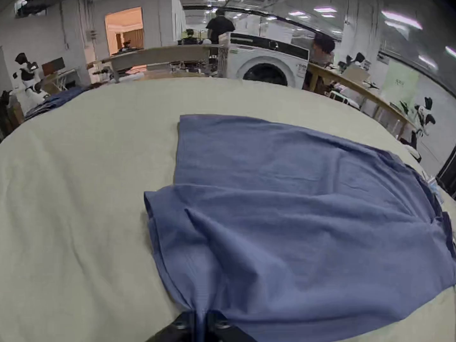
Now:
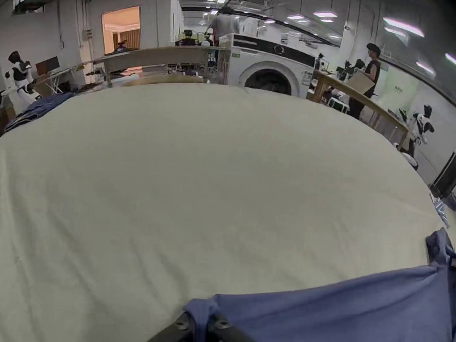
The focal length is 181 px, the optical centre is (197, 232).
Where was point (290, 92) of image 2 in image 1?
[287, 84]
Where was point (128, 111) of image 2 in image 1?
[139, 98]
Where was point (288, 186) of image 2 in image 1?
[260, 136]
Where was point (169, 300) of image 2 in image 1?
[167, 186]
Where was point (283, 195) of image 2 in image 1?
[255, 140]
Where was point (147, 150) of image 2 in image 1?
[155, 119]
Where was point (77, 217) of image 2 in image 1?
[105, 154]
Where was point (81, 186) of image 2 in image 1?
[107, 140]
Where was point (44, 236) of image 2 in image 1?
[78, 167]
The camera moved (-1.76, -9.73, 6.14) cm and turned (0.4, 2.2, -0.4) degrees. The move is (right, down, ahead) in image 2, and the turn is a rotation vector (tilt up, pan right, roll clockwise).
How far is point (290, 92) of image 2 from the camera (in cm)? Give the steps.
Match in image 1: (287, 84)
Lens distortion: too large to triangulate
Depth by eye ≈ 90.0 cm
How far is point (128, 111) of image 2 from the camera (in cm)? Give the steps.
Match in image 1: (139, 98)
Lens distortion: too large to triangulate
Depth by eye ≈ 33.5 cm
